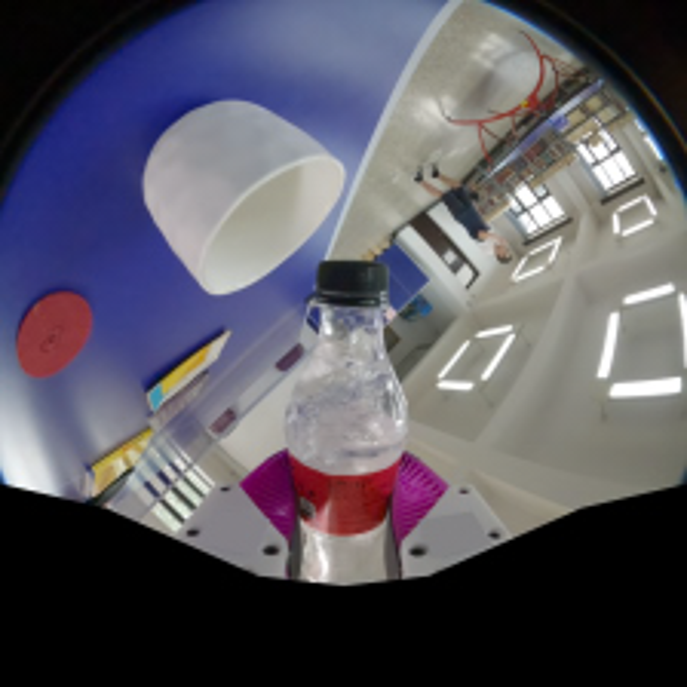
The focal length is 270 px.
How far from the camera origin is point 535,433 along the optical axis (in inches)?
101.86

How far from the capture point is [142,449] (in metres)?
0.568

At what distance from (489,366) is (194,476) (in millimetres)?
6381

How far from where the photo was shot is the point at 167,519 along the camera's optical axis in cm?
279.4

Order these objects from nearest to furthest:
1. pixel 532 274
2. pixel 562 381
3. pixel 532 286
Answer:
pixel 562 381 < pixel 532 286 < pixel 532 274

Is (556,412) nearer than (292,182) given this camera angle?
No

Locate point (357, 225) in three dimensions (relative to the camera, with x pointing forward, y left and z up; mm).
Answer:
(3748, -200, 1753)

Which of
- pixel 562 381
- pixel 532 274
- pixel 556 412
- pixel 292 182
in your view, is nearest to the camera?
pixel 292 182

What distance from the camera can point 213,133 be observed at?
10.3 centimetres

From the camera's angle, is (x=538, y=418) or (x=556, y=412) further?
(x=538, y=418)

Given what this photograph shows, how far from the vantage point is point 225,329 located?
49.9 cm

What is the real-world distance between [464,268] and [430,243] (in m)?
1.380

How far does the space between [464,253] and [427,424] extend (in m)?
5.631

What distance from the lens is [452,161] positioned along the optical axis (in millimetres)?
3998

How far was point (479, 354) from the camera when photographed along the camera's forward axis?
6178 millimetres

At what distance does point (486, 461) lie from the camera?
2.447 metres

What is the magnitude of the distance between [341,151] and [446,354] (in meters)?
7.334

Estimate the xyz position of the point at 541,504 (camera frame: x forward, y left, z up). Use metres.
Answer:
(1.516, -1.768, -1.450)

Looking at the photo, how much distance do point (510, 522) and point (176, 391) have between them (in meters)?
3.411

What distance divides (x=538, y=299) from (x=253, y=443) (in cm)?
745.3

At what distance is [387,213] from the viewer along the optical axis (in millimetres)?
4461

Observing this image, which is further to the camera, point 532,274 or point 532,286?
point 532,274

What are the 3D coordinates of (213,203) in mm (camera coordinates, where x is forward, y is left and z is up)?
(104, 62, 66)
